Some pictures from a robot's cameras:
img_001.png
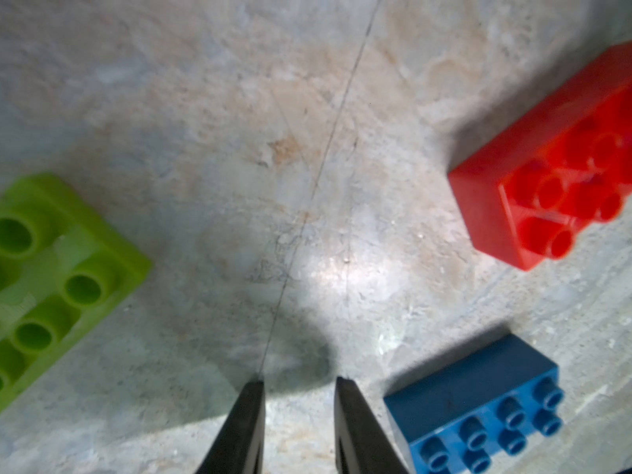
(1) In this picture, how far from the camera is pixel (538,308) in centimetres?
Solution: 12.1 cm
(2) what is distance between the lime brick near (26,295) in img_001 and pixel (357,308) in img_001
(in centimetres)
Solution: 9.2 cm
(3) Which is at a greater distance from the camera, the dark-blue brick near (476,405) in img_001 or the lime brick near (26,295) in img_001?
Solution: The dark-blue brick
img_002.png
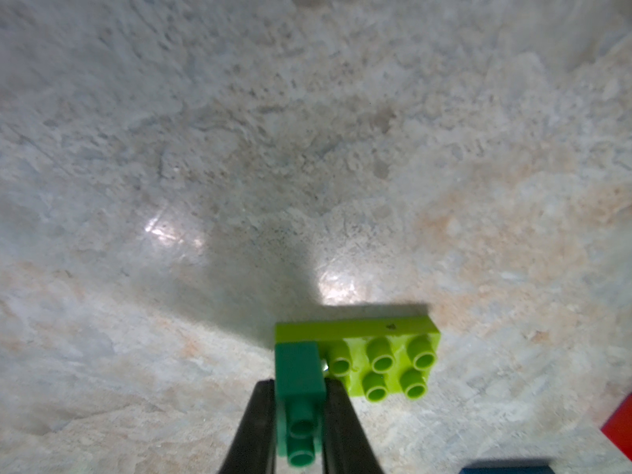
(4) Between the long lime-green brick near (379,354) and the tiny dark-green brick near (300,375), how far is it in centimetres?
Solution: 2.9 cm
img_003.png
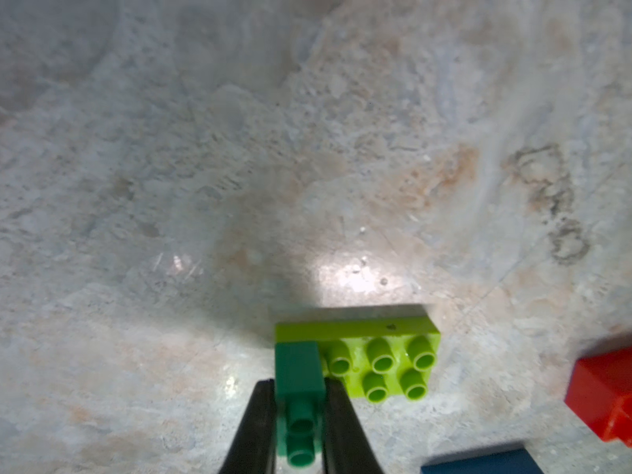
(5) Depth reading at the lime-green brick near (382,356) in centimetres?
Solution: 9.7 cm
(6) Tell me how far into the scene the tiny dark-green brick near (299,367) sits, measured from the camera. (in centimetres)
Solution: 8.5 cm
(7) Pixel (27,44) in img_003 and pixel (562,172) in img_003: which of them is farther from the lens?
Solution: Pixel (562,172) in img_003
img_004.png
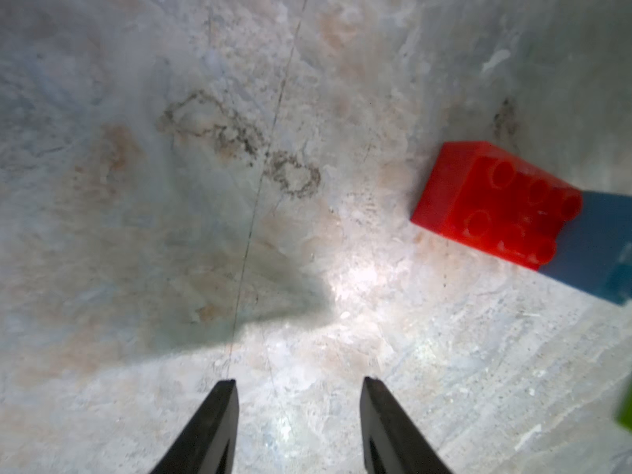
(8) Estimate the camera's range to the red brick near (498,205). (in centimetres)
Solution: 9.8 cm
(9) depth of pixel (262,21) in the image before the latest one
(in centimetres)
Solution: 6.5 cm
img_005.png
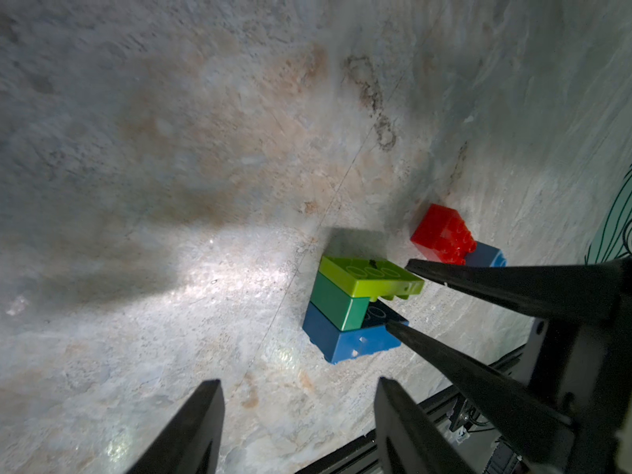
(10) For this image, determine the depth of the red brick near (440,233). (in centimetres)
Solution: 19.5 cm
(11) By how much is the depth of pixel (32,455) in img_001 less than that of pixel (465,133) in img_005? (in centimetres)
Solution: 12.5 cm
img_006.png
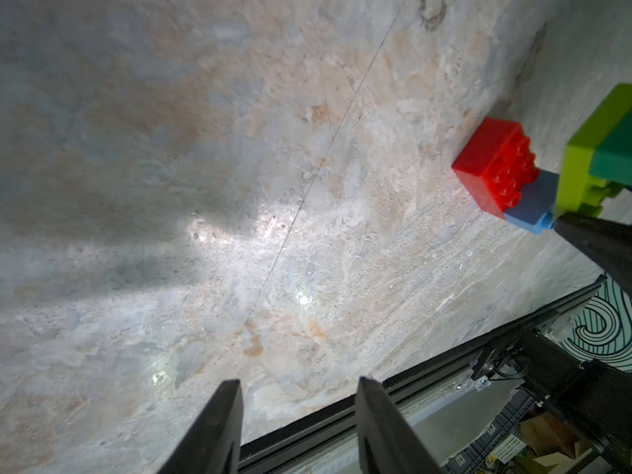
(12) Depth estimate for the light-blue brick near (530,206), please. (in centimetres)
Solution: 17.0 cm
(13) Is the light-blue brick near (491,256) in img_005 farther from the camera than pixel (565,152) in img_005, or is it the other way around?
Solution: Pixel (565,152) in img_005
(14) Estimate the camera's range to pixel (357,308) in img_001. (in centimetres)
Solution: 9.5 cm
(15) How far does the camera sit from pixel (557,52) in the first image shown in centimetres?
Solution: 8.6 cm
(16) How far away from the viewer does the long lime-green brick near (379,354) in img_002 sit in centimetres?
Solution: 9.2 cm
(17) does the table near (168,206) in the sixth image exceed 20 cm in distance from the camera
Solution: No
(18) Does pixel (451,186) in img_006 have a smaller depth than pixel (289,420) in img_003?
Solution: No
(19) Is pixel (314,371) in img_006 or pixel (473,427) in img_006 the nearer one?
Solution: Pixel (314,371) in img_006
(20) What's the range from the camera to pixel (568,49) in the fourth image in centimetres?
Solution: 10.7 cm
